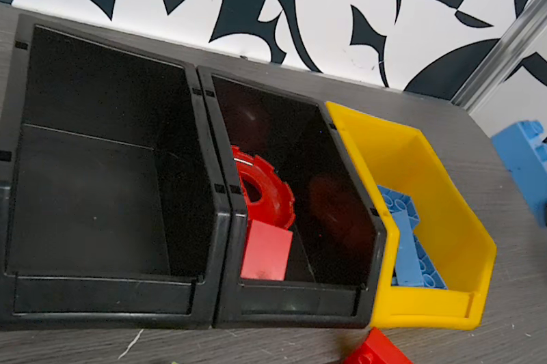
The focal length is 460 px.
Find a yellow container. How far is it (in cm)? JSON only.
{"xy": [391, 153], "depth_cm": 45.9}
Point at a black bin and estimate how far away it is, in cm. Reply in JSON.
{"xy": [109, 201], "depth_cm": 33.2}
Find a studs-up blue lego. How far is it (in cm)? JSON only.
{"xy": [541, 178], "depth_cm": 28.8}
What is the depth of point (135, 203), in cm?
34.4
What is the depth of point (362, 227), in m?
0.331
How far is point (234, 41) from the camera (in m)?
0.606
